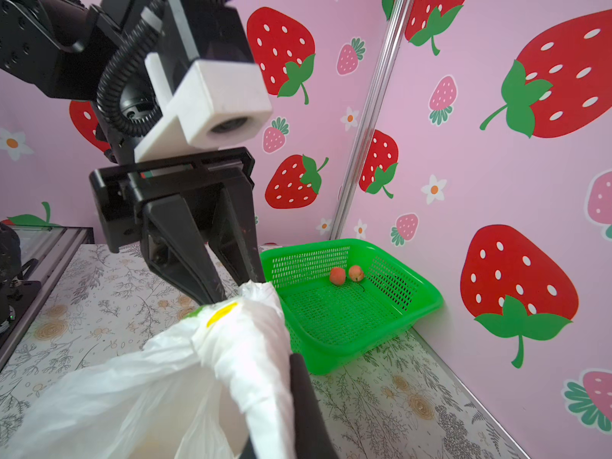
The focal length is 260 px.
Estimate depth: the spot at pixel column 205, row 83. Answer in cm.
9 cm
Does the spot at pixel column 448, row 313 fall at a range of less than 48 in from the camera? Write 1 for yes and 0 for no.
1
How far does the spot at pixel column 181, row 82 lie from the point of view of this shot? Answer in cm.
9 cm
